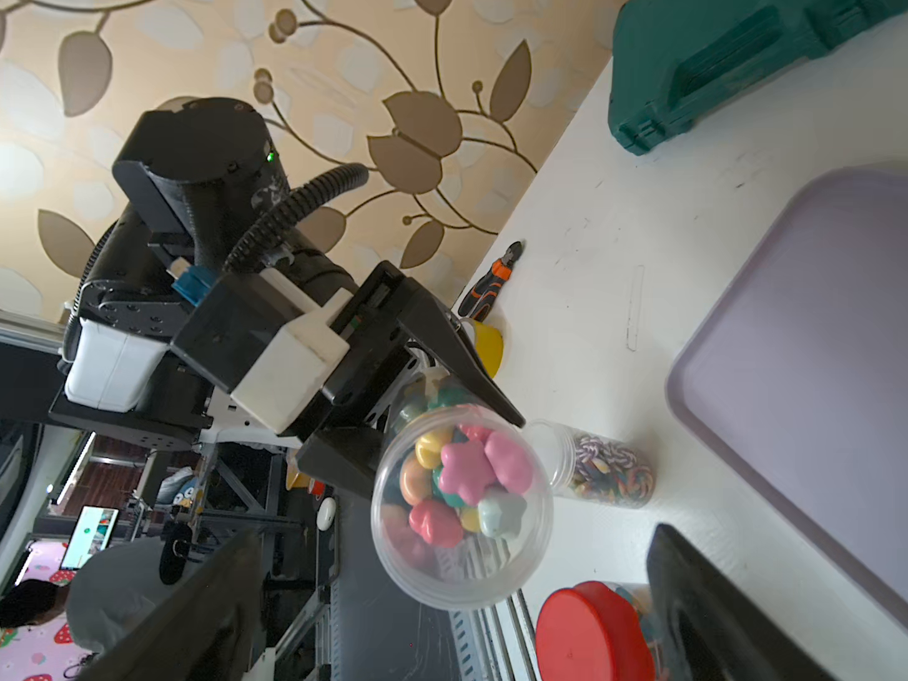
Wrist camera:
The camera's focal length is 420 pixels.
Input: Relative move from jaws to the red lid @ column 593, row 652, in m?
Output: right 0.086 m, down 0.186 m, forward 0.075 m
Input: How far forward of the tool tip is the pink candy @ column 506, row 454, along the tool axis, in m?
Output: ~0.052 m
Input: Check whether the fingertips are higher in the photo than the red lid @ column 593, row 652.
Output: yes
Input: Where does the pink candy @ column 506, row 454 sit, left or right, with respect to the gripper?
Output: right
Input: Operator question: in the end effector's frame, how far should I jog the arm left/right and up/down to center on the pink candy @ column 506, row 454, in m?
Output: right 0.022 m, down 0.021 m
